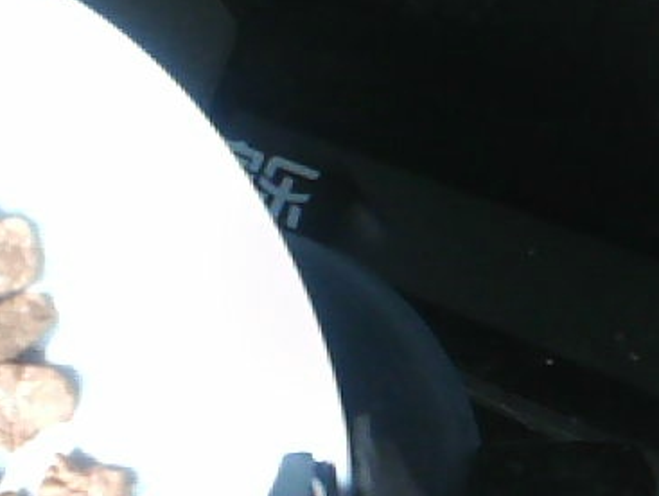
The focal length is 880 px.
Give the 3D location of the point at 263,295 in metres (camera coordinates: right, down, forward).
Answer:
(-0.007, 0.005, 0.099)

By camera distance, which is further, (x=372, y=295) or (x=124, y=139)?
(x=372, y=295)

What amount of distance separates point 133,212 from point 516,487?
3.99 inches

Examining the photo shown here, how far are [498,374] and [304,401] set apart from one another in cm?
9.8

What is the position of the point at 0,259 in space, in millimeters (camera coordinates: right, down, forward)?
(-51, 2, 139)

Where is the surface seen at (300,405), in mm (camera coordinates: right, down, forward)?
(-3, 18, 99)

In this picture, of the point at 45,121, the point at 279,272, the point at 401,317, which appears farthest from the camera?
the point at 401,317

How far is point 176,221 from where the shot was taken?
11.7 cm

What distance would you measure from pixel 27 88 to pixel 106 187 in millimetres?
17

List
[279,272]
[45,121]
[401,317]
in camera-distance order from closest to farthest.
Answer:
[279,272], [45,121], [401,317]

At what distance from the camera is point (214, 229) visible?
0.105 meters

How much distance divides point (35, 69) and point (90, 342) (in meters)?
0.044

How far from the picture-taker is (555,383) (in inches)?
7.24

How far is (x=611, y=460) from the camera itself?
17.7 cm

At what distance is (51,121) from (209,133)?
34 mm

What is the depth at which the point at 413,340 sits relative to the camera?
16.7 centimetres

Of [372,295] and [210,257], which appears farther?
[372,295]

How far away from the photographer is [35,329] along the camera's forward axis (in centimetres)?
13.7

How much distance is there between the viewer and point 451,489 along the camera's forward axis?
0.159m

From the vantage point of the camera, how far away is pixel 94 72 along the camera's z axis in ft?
0.340

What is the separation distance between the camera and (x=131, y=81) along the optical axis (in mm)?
100
